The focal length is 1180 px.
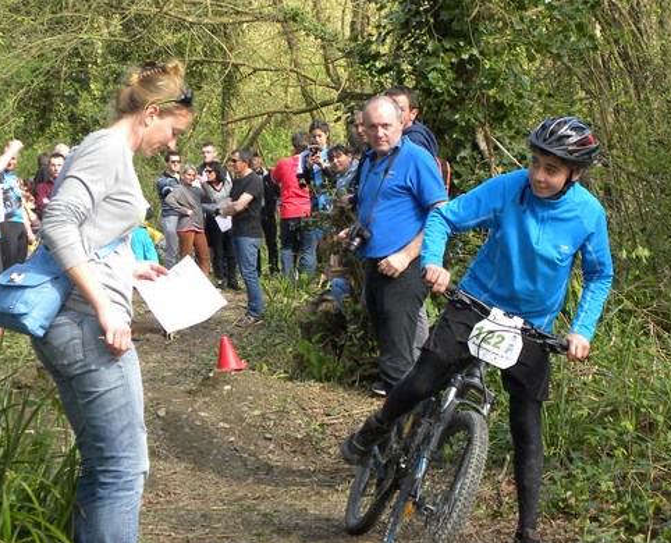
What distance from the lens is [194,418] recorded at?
8281 millimetres

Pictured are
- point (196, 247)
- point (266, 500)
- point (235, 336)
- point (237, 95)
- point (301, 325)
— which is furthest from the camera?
point (237, 95)

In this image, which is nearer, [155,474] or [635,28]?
[155,474]

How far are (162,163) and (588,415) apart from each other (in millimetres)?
17970

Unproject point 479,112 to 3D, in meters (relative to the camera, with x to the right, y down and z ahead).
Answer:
(1.15, -1.27, 9.39)

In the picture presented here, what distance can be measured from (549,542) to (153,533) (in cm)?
192

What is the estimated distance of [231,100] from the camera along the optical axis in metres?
18.7

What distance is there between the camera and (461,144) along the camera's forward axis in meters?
9.48

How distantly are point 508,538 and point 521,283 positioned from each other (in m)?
1.48

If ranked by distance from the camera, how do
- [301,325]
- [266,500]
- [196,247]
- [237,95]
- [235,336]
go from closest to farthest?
[266,500] → [301,325] → [235,336] → [196,247] → [237,95]

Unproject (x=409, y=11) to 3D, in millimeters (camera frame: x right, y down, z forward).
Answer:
(610, -2126, 9599)

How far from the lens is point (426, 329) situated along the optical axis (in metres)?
6.67

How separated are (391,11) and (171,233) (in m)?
6.78

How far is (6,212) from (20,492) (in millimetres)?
7516

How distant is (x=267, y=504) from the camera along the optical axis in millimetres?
6510

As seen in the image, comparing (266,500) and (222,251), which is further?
(222,251)

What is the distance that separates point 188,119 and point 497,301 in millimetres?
1758

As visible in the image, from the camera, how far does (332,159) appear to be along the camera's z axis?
13029 millimetres

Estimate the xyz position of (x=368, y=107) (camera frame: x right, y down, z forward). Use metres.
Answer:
(0.18, -0.89, 6.38)

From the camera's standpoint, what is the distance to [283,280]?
44.8 feet

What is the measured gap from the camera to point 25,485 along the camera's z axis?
4361 millimetres

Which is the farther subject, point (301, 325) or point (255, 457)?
point (301, 325)

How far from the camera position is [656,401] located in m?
6.46
